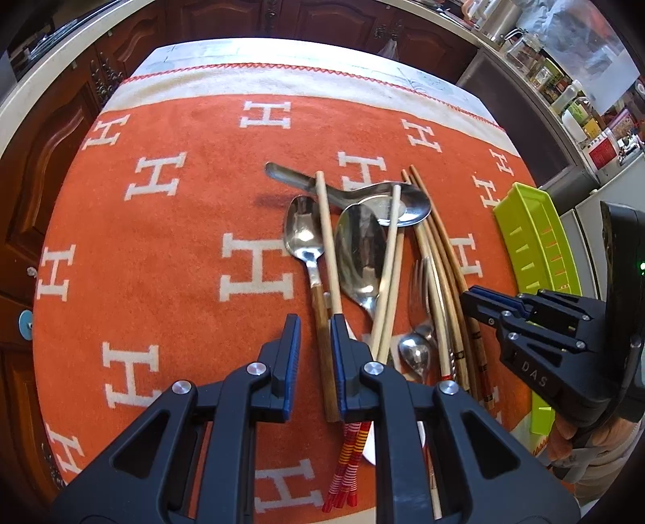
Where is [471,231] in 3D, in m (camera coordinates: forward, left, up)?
(0.211, -0.155, 0.022)

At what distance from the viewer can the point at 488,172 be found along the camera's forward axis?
0.26 metres

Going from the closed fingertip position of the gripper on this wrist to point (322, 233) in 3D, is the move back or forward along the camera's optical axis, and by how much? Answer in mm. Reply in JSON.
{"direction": "forward", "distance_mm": 25}

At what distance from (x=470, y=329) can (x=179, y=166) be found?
264 millimetres

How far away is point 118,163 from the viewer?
0.16 metres

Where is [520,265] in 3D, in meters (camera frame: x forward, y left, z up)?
(0.199, -0.220, -0.013)

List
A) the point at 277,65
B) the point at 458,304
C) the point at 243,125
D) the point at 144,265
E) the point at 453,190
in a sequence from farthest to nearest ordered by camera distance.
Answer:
1. the point at 277,65
2. the point at 453,190
3. the point at 243,125
4. the point at 458,304
5. the point at 144,265

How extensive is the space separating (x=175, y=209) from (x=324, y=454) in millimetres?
193

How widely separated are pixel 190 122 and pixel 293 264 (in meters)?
0.17

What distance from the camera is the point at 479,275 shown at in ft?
0.64

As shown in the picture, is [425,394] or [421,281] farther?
[421,281]

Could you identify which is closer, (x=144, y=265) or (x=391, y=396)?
(x=391, y=396)

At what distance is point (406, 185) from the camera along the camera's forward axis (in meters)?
0.18

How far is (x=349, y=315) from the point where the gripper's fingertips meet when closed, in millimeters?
34

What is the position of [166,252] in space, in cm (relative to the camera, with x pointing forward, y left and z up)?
(14.3, 9.8, 0.1)

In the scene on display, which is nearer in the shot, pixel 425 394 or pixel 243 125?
pixel 425 394

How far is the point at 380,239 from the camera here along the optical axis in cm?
16.0

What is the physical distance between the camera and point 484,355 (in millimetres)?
155

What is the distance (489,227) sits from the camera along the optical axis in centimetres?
22.2

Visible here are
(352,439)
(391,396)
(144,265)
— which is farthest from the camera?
(144,265)

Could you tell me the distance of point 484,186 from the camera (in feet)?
0.81

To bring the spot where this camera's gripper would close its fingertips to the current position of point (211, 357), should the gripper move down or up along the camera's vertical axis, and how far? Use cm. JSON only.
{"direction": "down", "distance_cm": 2.6}

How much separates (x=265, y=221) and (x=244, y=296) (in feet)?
0.17

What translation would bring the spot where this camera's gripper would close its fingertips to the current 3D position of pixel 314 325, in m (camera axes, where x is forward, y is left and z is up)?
(0.018, 0.000, -0.010)

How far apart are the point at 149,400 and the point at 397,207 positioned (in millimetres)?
214

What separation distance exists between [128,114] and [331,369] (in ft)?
1.00

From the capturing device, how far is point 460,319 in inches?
6.36
